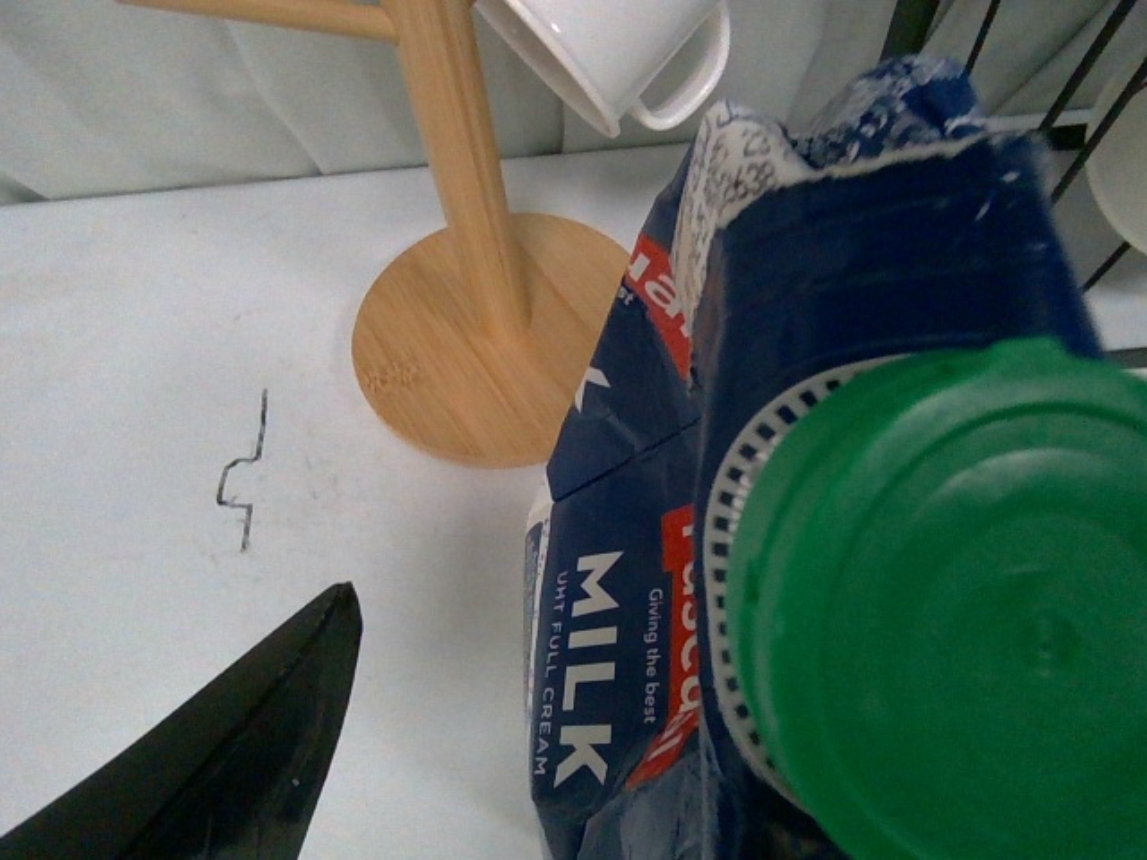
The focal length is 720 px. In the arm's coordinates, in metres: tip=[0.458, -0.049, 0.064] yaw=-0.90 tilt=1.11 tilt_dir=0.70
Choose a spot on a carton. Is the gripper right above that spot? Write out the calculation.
Carton: pixel (620, 627)
Where the gripper would land: (633, 626)
Gap right in the image ≈ -0.002 m
Gap up in the image ≈ 0.001 m
Image right, in the arm's axes = (cos(yaw), sin(yaw)) = (cos(-0.90), sin(-0.90)) = (0.622, -0.783)
Image up, in the arm's axes = (-sin(yaw), cos(yaw)) = (0.783, 0.622)
Move = gap right × image right + gap up × image up = -0.002 × (0.622, -0.783) + 0.001 × (0.783, 0.622) = (0.000, 0.002) m
New position = tip + move = (0.458, -0.049) + (0.000, 0.002) = (0.458, -0.047) m
Length of the move = √(0.000² + 0.002²) = 0.002 m
Lined up (within 0.02 m)? 0.002 < 0.02, so yes
